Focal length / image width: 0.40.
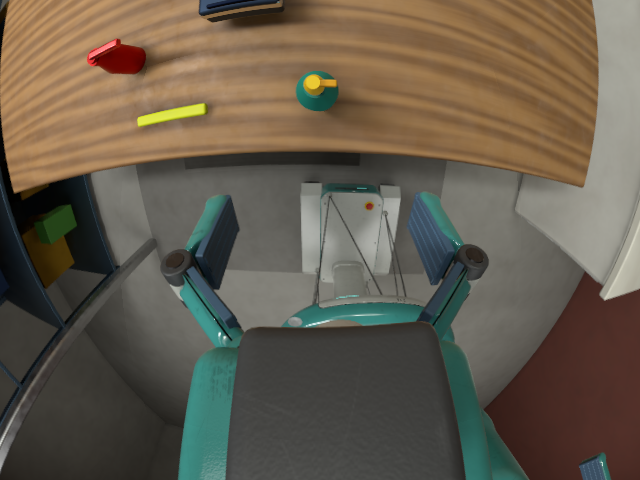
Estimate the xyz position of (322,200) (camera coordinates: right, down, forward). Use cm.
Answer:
(1.2, -18.3, 117.7)

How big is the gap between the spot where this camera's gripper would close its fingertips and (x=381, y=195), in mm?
1111

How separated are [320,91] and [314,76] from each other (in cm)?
2.3

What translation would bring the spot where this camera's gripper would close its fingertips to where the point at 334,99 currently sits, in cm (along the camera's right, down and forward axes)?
(1.8, -17.7, 18.0)

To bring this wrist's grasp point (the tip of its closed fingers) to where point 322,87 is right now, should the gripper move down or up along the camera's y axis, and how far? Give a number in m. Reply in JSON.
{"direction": "up", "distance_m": 0.144}

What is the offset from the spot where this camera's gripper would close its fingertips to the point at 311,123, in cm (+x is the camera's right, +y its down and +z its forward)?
(-1.8, -20.2, 31.0)

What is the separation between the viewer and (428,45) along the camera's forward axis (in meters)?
0.36

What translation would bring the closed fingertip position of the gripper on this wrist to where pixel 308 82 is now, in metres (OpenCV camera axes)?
(-0.013, -0.140, 0.086)

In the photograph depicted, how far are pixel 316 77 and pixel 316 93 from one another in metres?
0.02

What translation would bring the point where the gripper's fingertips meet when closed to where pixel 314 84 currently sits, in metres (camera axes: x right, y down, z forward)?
(-0.008, -0.138, 0.087)

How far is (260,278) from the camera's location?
168.9 centimetres

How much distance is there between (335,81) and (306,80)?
29 mm

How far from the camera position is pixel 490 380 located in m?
2.47

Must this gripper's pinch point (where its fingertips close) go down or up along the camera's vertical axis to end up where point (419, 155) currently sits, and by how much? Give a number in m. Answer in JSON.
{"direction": "up", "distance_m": 0.153}

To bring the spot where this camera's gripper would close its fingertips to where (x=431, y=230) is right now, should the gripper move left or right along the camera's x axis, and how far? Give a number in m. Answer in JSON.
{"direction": "right", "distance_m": 0.049}

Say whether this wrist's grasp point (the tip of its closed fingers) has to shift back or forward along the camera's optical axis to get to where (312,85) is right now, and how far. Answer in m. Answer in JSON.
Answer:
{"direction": "forward", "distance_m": 0.087}

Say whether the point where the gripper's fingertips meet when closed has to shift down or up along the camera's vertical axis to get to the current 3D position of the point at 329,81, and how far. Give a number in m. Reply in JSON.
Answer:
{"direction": "up", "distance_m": 0.143}

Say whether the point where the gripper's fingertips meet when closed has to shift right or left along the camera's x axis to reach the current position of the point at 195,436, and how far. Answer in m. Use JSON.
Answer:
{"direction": "left", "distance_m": 0.028}

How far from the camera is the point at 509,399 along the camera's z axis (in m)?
2.46

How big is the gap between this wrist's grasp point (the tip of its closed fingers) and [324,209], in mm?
1070
